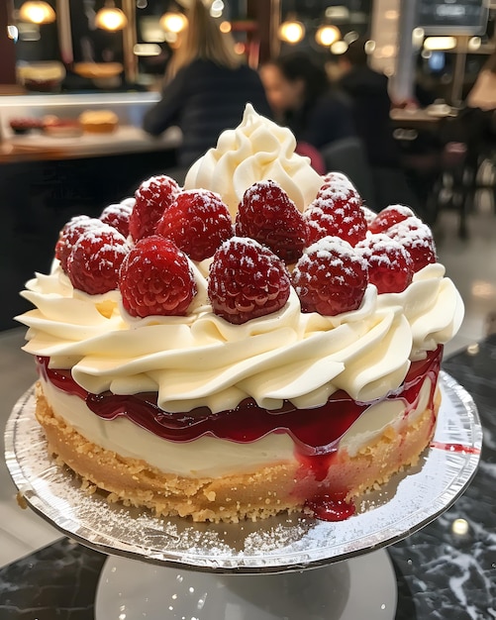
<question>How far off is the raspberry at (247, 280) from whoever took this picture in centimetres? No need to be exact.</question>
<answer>31 cm</answer>
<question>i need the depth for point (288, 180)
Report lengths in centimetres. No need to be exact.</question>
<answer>38 cm</answer>
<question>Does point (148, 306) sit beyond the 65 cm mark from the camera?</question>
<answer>nope</answer>
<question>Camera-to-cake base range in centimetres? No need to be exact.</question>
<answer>32 cm</answer>
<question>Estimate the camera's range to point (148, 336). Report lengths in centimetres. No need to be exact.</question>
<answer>32 cm</answer>
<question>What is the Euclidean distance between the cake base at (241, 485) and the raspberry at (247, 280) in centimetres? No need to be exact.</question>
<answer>6 cm</answer>
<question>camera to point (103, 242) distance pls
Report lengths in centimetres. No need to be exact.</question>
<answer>35 cm</answer>
